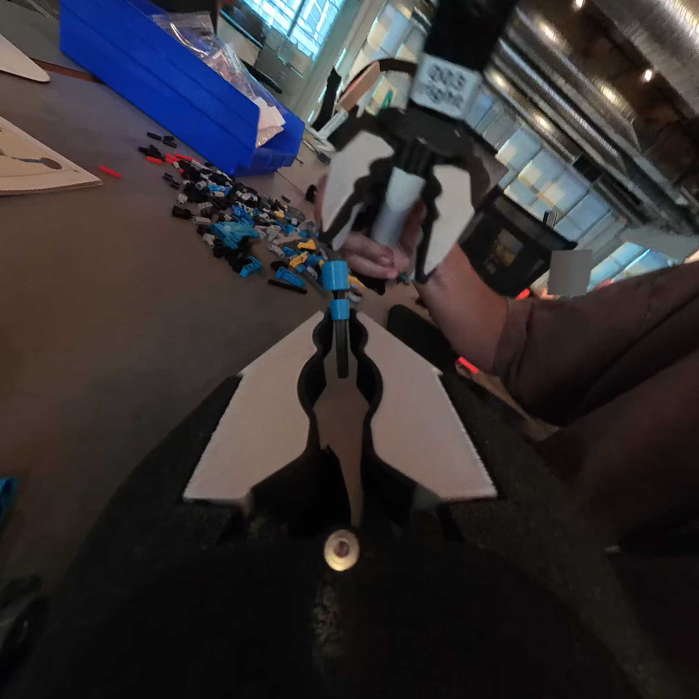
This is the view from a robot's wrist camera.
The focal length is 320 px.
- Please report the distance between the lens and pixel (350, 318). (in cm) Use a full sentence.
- The camera sees pixel (350, 318) at a depth of 13 centimetres.
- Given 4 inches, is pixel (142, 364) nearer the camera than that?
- No
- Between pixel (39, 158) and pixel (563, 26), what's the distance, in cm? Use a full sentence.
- From pixel (39, 158) to pixel (563, 26) it is 567 centimetres.
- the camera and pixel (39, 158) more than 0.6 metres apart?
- No
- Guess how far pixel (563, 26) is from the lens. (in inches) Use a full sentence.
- Relative to the camera, pixel (563, 26) sits at a depth of 144 inches.
